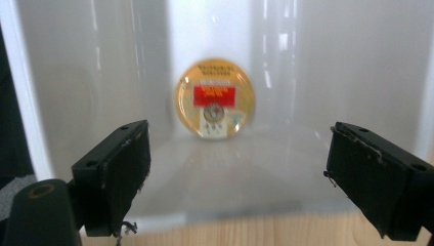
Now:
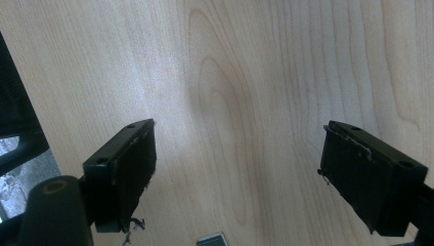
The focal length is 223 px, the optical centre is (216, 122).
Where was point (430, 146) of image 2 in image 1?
out of view
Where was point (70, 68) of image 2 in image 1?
hidden
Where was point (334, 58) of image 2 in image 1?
[246, 218]
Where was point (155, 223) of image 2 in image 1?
out of view
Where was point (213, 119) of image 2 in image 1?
[171, 237]
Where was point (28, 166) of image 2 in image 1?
out of view
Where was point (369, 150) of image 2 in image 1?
on the gripper
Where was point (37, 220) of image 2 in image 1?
on the gripper
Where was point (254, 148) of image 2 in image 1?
out of view
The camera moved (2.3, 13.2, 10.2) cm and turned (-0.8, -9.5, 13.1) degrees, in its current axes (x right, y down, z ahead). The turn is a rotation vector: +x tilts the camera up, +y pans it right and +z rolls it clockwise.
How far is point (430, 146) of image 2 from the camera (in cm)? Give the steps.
In image 1: out of view, so can't triangulate
Depth by eye ~ 15.4 cm
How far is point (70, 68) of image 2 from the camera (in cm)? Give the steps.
In image 1: hidden, so can't triangulate
Depth by eye ~ 14.7 cm
